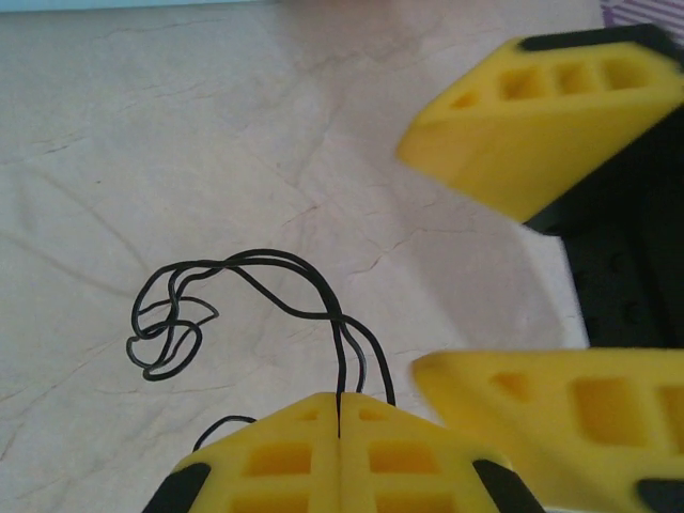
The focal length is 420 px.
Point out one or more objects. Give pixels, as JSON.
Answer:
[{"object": "tangled black cable", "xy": [171, 321]}]

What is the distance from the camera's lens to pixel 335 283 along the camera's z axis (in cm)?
24.5

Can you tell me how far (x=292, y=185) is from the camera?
0.771ft

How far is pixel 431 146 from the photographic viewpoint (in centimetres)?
10.4

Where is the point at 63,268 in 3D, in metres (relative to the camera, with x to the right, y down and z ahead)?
(-0.112, 0.004, 0.170)

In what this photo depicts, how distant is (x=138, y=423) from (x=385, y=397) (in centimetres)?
14.0

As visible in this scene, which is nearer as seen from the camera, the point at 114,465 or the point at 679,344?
the point at 679,344

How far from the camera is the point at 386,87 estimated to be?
11.15 inches

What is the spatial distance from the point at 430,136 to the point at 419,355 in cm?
20.4

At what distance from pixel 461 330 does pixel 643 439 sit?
243 millimetres

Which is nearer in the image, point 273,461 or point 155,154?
point 273,461

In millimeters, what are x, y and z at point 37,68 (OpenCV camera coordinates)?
(-123, -78, 171)

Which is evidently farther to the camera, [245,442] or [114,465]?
[114,465]

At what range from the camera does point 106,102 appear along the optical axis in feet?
0.606

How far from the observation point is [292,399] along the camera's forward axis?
0.223m

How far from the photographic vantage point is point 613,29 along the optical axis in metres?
0.100

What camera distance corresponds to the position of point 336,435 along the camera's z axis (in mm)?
72

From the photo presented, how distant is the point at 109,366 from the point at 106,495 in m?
0.053
